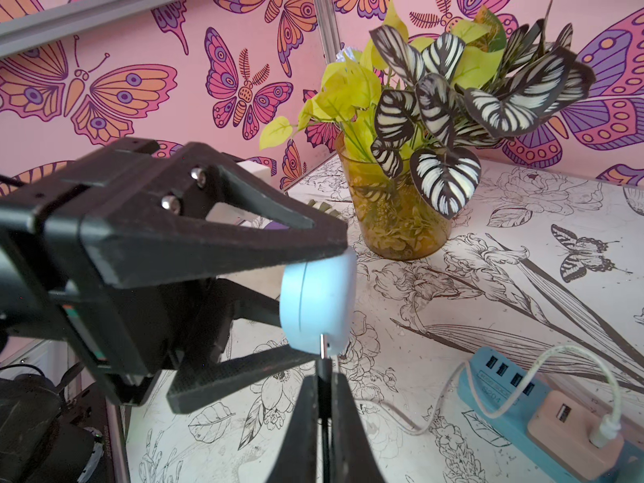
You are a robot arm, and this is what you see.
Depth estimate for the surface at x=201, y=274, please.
The z-distance from the camera to the surface at x=201, y=274 is 8.8cm.
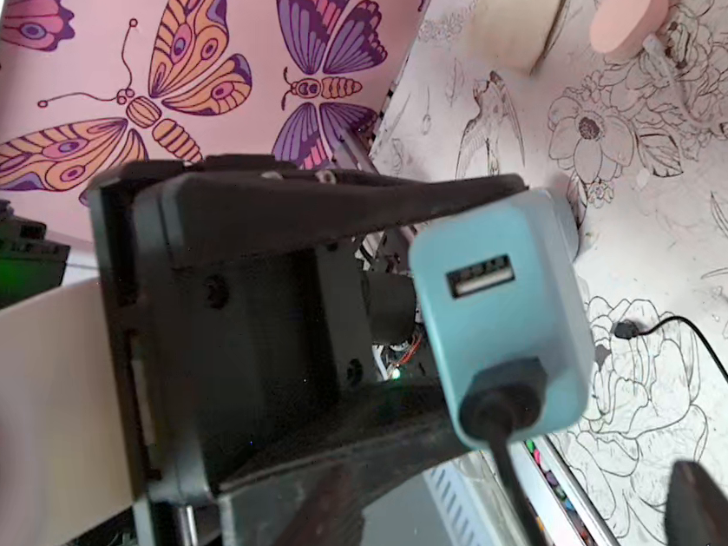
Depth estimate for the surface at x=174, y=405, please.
The z-distance from the camera to the surface at x=174, y=405 is 15.6cm.
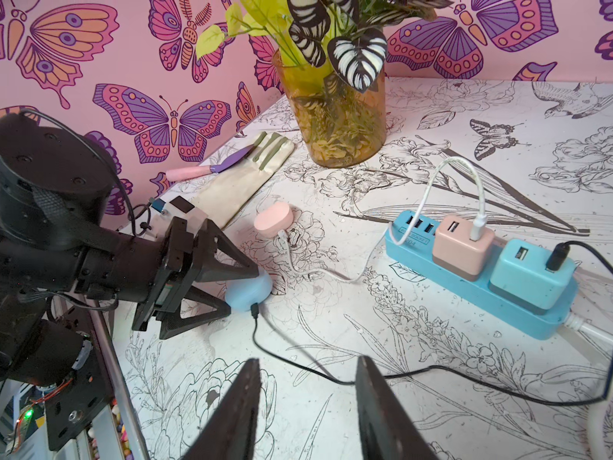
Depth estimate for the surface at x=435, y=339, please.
The z-distance from the camera to the surface at x=435, y=339 is 24.5cm.
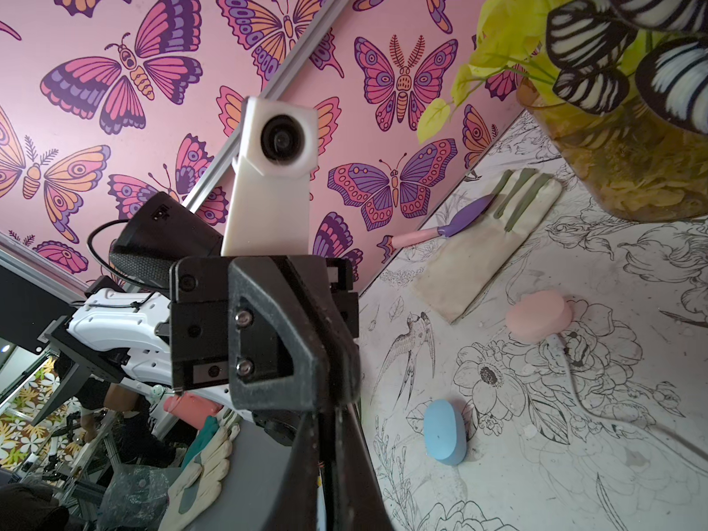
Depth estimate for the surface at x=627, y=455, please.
The z-distance from the camera to the surface at x=627, y=455 is 25.1cm.
